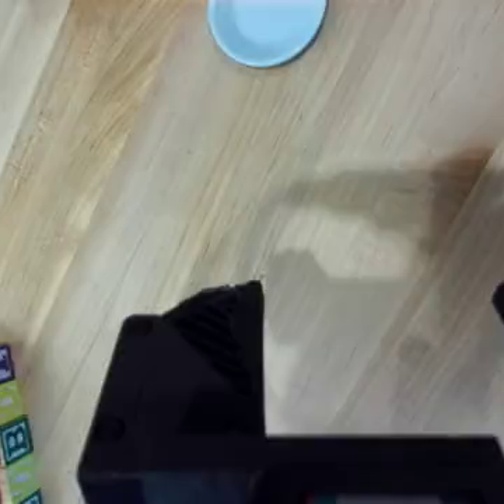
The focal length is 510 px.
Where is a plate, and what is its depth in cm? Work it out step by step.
Position in the image: (268, 25)
Endpoints: (212, 34), (317, 34)
Size in pixels = 317 - 212 = 105 px
Actual size ≈ 7.1 cm
Depth = focal length * actual size / size in pixels = 510 * 7.1 / 105 = 34.5 cm
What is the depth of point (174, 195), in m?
0.368
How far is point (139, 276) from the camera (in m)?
0.380
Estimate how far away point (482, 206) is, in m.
0.308
